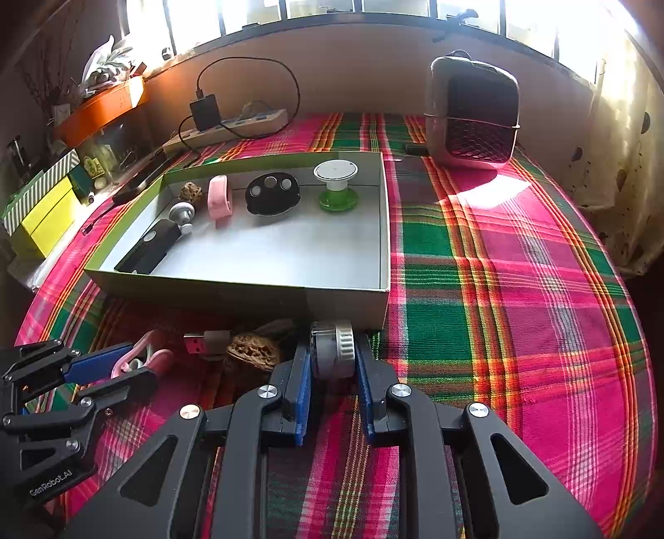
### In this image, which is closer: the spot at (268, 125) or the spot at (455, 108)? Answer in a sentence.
Looking at the spot at (268, 125) and the spot at (455, 108), the camera sits closer to the spot at (455, 108).

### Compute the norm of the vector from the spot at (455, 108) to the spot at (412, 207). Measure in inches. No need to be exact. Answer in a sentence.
Between the spot at (455, 108) and the spot at (412, 207), the distance is 5 inches.

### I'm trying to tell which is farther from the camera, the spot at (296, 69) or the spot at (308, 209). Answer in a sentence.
Of the spot at (296, 69) and the spot at (308, 209), the more distant from the viewpoint is the spot at (296, 69).

